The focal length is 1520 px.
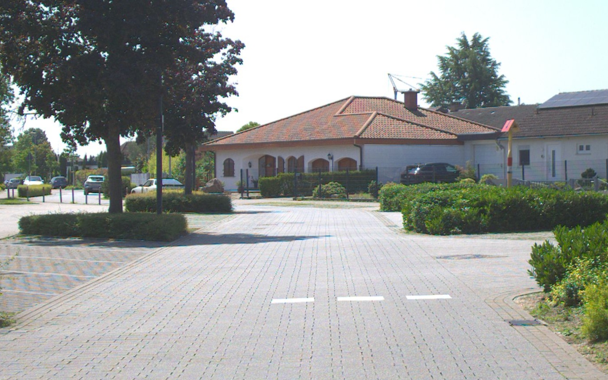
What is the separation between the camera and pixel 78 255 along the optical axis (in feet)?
89.9

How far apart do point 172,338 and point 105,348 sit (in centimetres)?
89

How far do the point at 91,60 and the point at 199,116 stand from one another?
25.4 metres

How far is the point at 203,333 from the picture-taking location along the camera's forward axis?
14.1 m

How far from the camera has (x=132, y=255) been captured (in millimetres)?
27217

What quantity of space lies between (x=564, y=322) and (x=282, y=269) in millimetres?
8317

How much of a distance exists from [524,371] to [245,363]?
2.19 meters

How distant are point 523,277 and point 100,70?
1732 centimetres

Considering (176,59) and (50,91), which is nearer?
(176,59)

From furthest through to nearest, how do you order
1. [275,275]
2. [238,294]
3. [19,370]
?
[275,275] → [238,294] → [19,370]

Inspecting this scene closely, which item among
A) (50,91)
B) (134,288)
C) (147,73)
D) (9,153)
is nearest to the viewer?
(134,288)

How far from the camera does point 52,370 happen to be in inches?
467

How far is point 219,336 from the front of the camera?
13854mm

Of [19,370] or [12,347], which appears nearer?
[19,370]

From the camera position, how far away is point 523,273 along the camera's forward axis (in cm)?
2009

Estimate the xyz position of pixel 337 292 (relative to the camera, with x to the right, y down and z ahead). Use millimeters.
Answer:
(387, 1200, 17900)

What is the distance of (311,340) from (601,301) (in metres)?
2.53

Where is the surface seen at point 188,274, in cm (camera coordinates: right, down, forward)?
(-168, 123, 2207)

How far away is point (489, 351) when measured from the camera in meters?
12.5

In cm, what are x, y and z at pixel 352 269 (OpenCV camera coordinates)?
(69, 113, 2197)

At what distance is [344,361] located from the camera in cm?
1201

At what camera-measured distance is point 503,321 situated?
14.6 metres

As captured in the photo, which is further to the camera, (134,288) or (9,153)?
(9,153)
